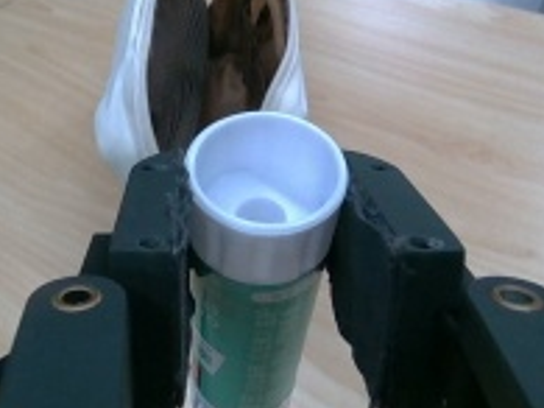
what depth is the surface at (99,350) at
Somewhere near 2.4 inches.
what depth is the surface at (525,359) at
Somewhere near 2.5 inches.
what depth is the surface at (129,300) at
Somewhere near 3.0 inches.
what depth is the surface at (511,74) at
Somewhere near 16.6 inches.
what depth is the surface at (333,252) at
Somewhere near 3.8 inches.
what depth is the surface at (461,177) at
Somewhere near 13.8 inches.
